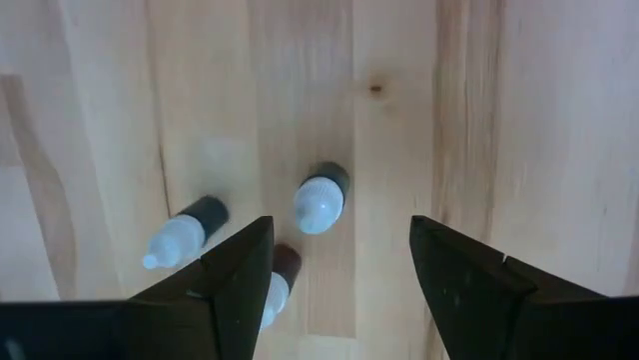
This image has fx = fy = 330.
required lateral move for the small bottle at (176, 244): left
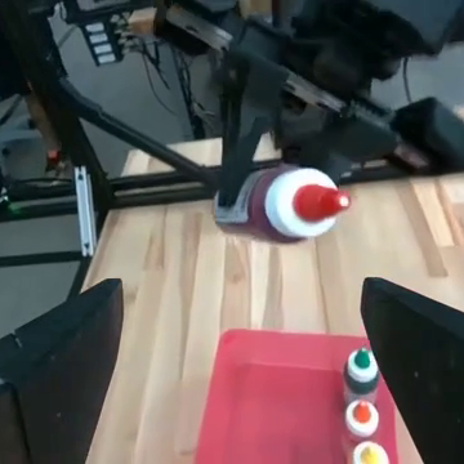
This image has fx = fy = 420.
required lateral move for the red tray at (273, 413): right
